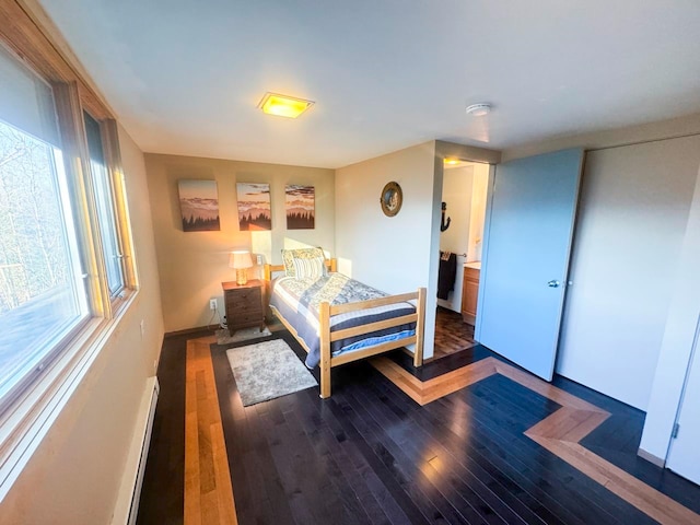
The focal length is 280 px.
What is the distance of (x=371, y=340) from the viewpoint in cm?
266

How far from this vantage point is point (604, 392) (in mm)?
2510

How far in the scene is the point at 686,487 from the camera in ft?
5.53

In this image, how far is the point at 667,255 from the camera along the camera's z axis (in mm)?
2117

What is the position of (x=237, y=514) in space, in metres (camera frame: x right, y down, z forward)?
(-0.59, 1.32, 1.48)

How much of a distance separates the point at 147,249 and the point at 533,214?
152 inches

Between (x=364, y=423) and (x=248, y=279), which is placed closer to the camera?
(x=364, y=423)

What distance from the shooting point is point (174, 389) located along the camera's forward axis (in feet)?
8.25

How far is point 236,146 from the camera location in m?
2.96

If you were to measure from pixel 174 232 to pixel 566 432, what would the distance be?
4352 mm

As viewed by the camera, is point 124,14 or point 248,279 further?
point 248,279

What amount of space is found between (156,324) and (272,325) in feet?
4.53

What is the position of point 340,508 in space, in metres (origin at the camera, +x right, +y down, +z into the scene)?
(-0.05, 1.33, 1.53)

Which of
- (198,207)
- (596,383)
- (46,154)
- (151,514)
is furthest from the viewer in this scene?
(198,207)

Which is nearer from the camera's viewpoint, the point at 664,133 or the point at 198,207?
the point at 664,133

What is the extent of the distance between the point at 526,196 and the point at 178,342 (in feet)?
13.8

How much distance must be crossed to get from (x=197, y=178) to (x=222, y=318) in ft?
6.09

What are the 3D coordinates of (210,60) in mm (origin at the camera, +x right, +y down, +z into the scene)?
(-646, -934, 1311)

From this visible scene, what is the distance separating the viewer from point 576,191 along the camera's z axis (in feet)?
7.97

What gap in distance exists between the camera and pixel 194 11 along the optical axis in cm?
99

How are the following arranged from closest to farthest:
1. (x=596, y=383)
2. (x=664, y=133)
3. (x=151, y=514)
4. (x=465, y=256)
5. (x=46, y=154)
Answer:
(x=46, y=154), (x=151, y=514), (x=664, y=133), (x=596, y=383), (x=465, y=256)

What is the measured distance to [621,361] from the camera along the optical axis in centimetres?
239

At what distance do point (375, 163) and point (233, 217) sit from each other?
2002 mm
